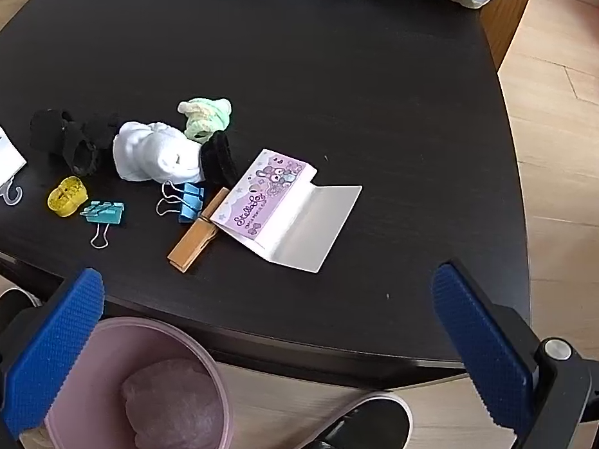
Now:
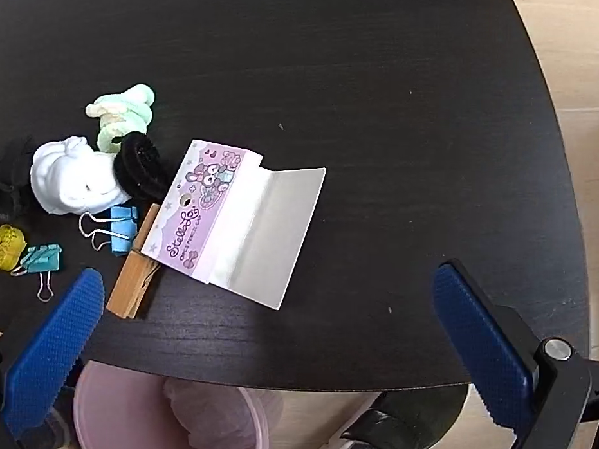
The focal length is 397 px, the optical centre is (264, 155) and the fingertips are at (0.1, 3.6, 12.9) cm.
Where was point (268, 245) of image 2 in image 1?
[309, 234]
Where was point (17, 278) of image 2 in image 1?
[73, 224]
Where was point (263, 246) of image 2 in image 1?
[305, 234]
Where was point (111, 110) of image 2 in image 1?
[204, 110]
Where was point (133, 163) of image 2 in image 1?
[221, 151]
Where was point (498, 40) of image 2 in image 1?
[490, 139]
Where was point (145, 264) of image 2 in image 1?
[208, 230]
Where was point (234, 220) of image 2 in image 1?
[289, 210]
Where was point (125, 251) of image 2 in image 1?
[191, 218]
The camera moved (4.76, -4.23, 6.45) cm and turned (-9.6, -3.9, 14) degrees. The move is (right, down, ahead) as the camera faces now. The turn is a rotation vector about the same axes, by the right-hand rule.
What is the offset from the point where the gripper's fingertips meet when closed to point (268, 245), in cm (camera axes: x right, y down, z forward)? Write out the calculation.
Same point in image 1: (309, 234)
Lens distortion: small
Corrected for the turn = (309, 234) rotated by (9.6, 3.9, -14) degrees = (345, 151)
Shift in y = 151 − 245 = -94 px
Pixels from centre = 151 − 155 = -4 px
Depth = (focal length × move down − pixels from centre × move ahead) ÷ shift = (397 × (-4.23) − (-4) × 6.45) ÷ (-94) = (-1679.31 − (-25.8)) ÷ (-94) = -1653.51 ÷ (-94) = 17.6 cm
Right of the camera = (x − centre x) × depth ÷ focal length = (268 − 264) × 17.6 ÷ 397 = 0.2 cm
Down from the camera = (y − centre y) × depth ÷ focal length = (245 − 155) × 17.6 ÷ 397 = 4.0 cm
Offset = (right, down, depth) − fingertips = (0.2, 4.0, 17.6) − (0.1, 3.6, 12.9) = (0.1, 0.4, 4.7) cm
Between the fingers? no
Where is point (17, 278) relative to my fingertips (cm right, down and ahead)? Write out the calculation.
Same point in image 1: (73, 224)
Lens distortion: too large to triangulate
Depth ≈ 21.0 cm
Right of the camera ≈ -15.8 cm
Down from the camera ≈ 7.9 cm
Offset = (right, down, depth) − fingertips = (-15.8, 7.9, 21.0) − (0.1, 3.6, 12.9) = (-15.9, 4.3, 8.1) cm
Between the fingers? no
